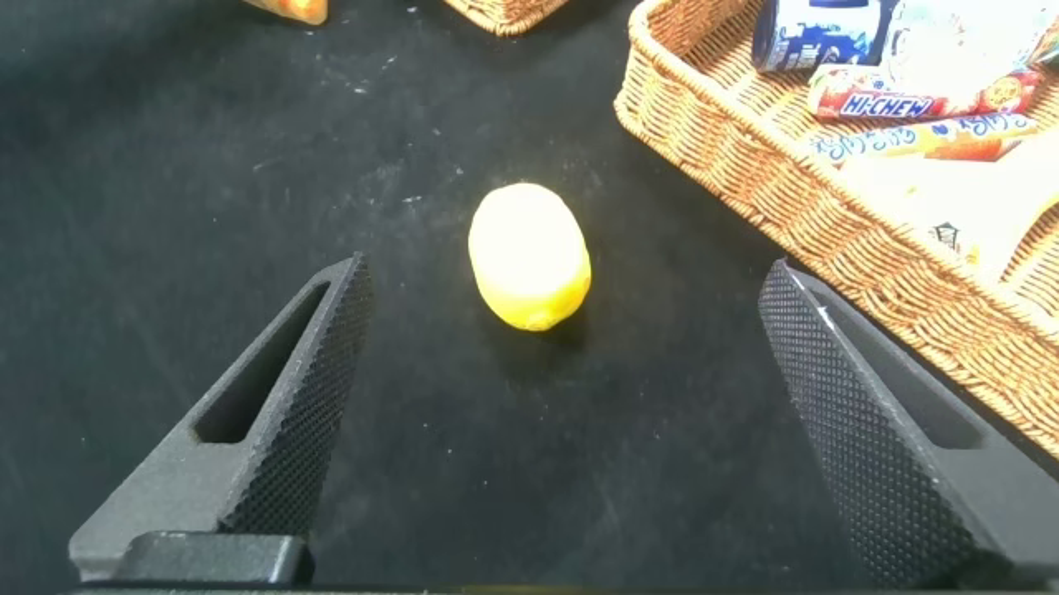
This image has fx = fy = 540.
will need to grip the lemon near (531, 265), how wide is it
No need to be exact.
Around 6 cm across.

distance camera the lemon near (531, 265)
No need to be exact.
Roughly 27 cm from the viewpoint.

